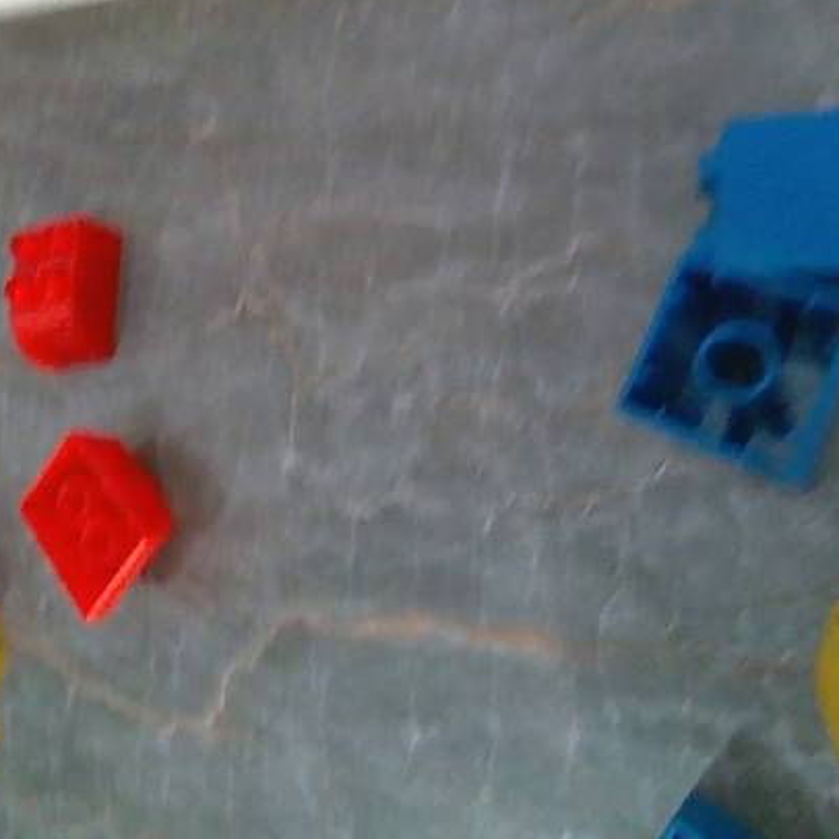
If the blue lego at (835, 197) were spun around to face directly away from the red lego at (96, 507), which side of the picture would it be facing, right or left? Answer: Right
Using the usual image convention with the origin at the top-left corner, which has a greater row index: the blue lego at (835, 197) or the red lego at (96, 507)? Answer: The red lego
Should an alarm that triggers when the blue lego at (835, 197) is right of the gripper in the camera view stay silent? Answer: No
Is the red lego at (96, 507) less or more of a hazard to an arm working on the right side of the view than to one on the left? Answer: Less
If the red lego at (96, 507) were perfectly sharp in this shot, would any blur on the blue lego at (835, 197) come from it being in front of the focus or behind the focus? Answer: In front of the focus
